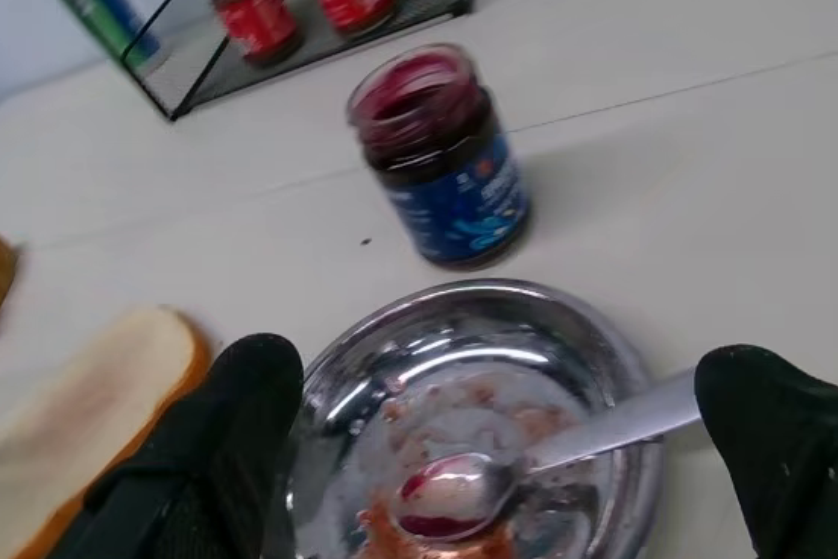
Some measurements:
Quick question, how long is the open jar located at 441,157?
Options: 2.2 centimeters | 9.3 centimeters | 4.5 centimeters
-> 9.3 centimeters
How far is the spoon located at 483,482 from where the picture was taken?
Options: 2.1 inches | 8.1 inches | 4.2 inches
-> 8.1 inches
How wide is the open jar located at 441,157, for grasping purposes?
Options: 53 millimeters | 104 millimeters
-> 53 millimeters
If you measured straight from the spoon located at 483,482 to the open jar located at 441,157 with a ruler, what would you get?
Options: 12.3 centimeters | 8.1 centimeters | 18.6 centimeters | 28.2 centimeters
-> 12.3 centimeters
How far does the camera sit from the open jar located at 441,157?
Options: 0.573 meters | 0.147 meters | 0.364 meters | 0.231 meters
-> 0.231 meters
